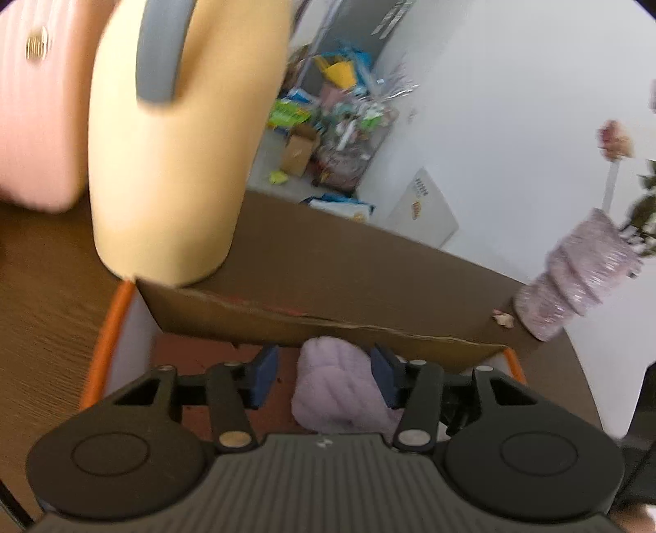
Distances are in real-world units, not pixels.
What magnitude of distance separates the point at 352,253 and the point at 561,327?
1.344 ft

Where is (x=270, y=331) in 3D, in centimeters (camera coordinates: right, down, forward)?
(-3.5, 3.6, 19.1)

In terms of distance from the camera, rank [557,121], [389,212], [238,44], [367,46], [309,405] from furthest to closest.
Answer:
[367,46] > [389,212] > [557,121] > [309,405] > [238,44]

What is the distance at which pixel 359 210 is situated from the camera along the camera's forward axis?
138.8 cm

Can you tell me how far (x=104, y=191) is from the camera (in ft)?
0.549

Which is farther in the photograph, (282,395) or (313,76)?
(313,76)

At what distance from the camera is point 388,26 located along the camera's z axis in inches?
75.68

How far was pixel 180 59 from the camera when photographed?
0.097 meters

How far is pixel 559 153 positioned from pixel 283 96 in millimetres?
2368

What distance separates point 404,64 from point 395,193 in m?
1.044

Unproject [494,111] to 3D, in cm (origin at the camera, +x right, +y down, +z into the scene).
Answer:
(63.9, -62.1, 91.5)

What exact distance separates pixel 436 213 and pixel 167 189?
111.6 centimetres

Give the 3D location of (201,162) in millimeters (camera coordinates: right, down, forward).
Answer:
(-74, -67, 164)

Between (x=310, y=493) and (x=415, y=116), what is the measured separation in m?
1.721

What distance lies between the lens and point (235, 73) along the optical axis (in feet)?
0.434

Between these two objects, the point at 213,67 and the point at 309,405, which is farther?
the point at 309,405

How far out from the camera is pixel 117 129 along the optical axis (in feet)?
0.437

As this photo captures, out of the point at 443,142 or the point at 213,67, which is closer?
the point at 213,67

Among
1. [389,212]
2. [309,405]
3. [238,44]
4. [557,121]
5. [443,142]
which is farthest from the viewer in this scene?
[389,212]

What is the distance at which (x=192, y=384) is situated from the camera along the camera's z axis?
89mm

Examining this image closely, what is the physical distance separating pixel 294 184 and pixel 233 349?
69.92 inches

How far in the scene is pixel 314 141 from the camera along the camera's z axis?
181.3 centimetres

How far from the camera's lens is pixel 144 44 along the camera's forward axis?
3.19 inches
